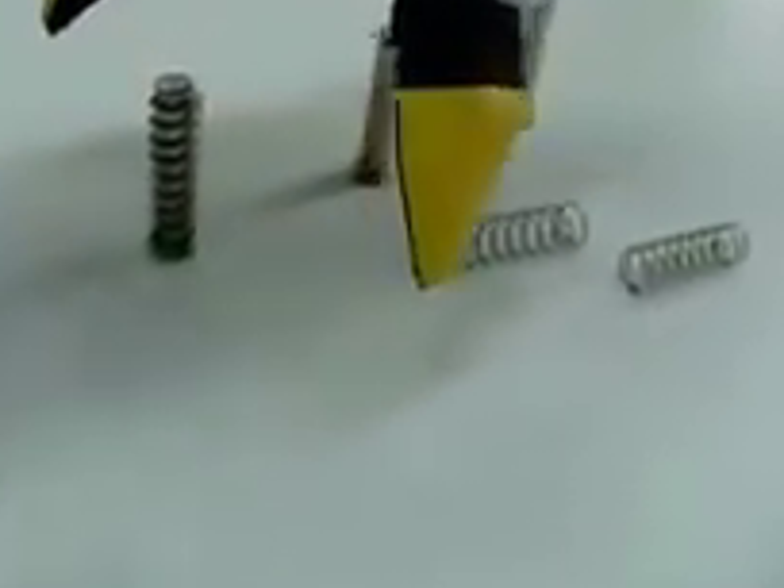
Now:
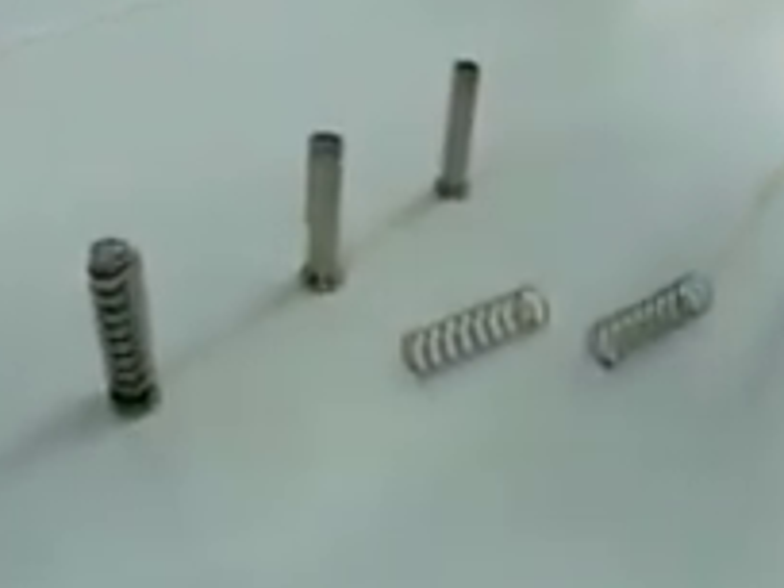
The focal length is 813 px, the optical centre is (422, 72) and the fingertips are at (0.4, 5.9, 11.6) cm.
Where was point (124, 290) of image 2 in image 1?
[185, 126]
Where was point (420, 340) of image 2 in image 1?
[459, 236]
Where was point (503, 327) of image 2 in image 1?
[541, 239]
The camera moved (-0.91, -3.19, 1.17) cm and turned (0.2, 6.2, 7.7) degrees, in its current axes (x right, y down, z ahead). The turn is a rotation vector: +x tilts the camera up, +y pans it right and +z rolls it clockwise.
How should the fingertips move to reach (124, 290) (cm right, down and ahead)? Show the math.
In image 1: (185, 126)
Lens distortion: too large to triangulate
Depth ≈ 20.0 cm
Right of the camera ≈ -7.9 cm
Down from the camera ≈ 5.8 cm
Offset = (right, down, depth) - fingertips = (-7.9, 5.8, 20.0) - (0.4, 5.9, 11.6) = (-8.3, -0.1, 8.4) cm
Between the fingers? no
